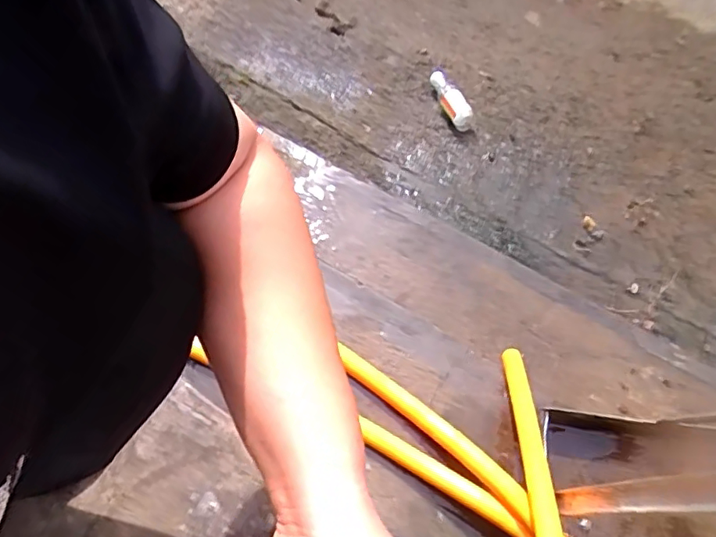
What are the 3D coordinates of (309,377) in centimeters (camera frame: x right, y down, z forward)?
(-2.7, 6.1, 31.7)

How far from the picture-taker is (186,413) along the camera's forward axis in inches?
23.35

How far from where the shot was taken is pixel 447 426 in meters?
0.739

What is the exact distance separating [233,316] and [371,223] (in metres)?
0.909

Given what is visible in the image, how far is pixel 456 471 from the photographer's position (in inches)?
28.42

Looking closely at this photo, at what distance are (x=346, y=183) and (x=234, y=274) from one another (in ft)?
3.088

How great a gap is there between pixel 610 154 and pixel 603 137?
52mm

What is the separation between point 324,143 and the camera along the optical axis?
5.462ft

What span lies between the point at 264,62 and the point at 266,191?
1620 millimetres

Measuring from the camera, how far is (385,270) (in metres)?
1.133

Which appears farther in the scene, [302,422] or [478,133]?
[478,133]

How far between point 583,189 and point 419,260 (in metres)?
0.652

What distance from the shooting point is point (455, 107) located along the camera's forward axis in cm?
158.7

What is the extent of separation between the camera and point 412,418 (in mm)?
760

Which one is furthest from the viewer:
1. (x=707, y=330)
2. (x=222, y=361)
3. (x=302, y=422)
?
(x=707, y=330)

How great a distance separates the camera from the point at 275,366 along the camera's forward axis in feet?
1.034

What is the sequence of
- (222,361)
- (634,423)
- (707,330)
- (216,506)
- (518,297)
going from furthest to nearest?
(707,330) → (518,297) → (634,423) → (216,506) → (222,361)

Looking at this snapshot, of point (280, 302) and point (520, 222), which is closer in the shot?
point (280, 302)

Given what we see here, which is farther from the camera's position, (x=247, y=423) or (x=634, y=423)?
(x=634, y=423)

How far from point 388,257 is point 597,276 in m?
0.611

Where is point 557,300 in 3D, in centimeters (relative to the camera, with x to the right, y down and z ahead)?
(39.2, 6.3, 109.8)

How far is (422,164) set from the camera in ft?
5.163

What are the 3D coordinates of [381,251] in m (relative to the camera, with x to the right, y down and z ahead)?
(0.049, -0.035, 1.148)
